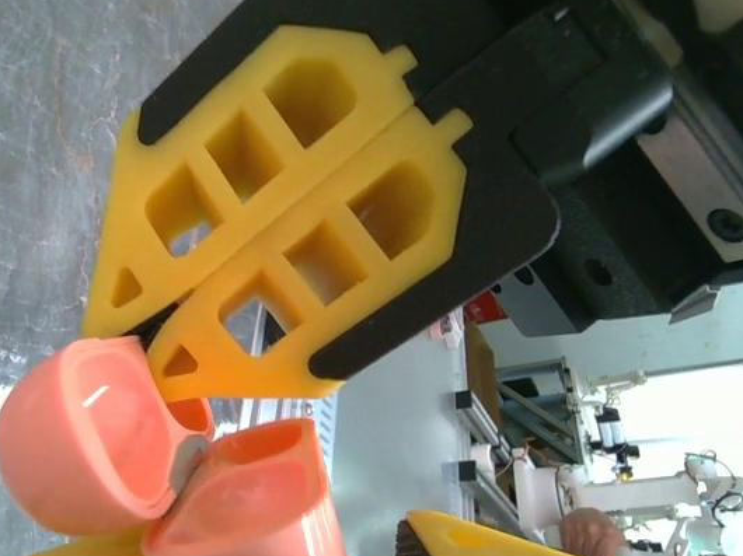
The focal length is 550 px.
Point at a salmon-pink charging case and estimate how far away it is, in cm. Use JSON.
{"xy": [97, 455], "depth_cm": 5.6}
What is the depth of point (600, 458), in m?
3.968
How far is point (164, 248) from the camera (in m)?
0.081
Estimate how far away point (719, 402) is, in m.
3.839
